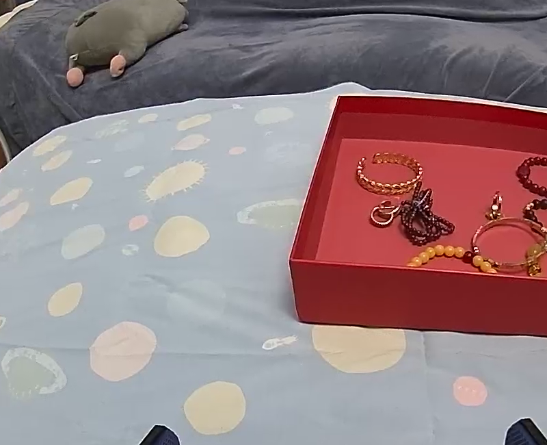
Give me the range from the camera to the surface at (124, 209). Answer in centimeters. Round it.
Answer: 38 cm
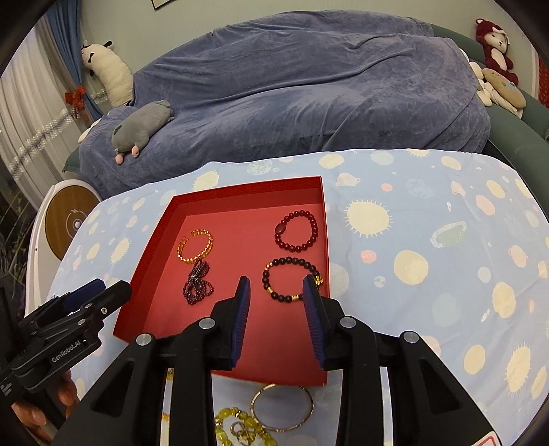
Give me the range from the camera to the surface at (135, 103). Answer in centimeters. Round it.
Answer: 114 cm
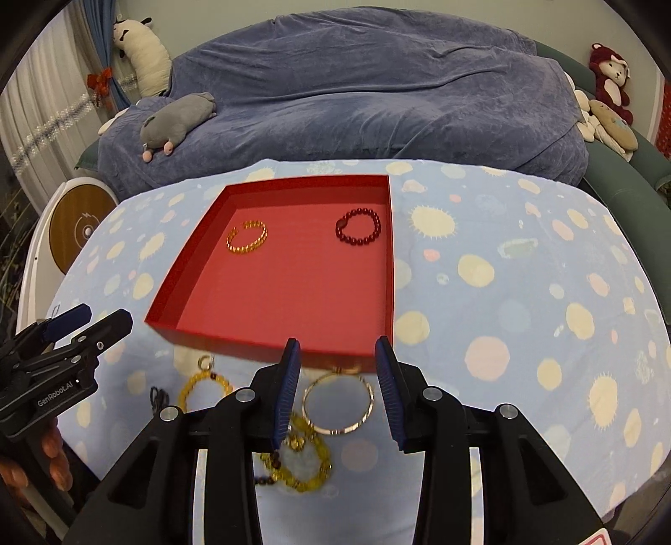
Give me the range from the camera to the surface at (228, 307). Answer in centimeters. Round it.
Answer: 27 cm
